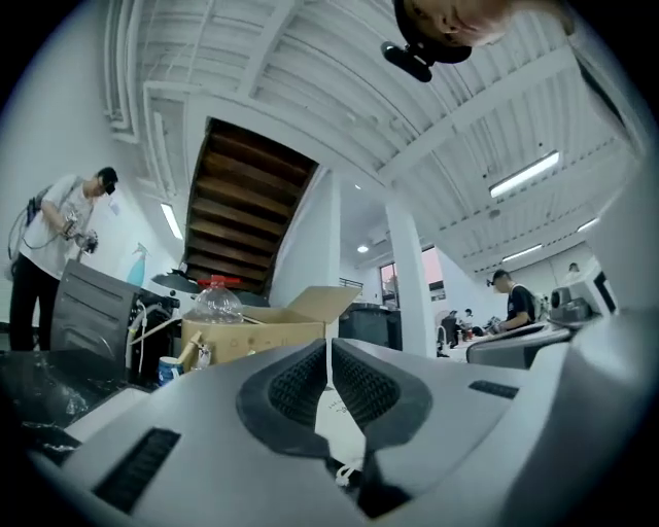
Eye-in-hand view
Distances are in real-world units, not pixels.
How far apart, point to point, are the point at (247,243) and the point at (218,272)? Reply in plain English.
A string stretched from the point at (247,243) to the point at (218,272) would measure 0.74 metres.
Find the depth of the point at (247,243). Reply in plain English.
The point at (247,243) is at a depth of 1.92 metres.
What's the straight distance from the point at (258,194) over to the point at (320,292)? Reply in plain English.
The estimated distance from the point at (320,292) to the point at (258,194) is 1.48 metres.
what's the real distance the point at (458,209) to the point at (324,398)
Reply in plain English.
Taking depth into account, the point at (458,209) and the point at (324,398) are 3.06 metres apart.
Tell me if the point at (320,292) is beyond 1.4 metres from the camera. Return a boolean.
false
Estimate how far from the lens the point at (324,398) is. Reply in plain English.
The point at (324,398) is at a depth of 0.34 metres.
